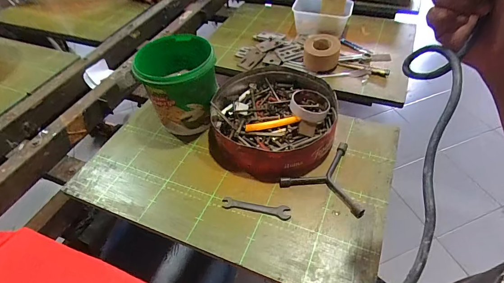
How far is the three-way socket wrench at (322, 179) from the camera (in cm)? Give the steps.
Edges: (279, 181), (363, 214)
Physical size across the line of sight ≈ 17.3 cm
Apparent size = √((363 − 279)² + (214 − 181)²) = 90 px
Focal length ≈ 310 px
Depth = focal length × physical size ÷ apparent size = 310 × 17.3 ÷ 90 = 59.6 cm
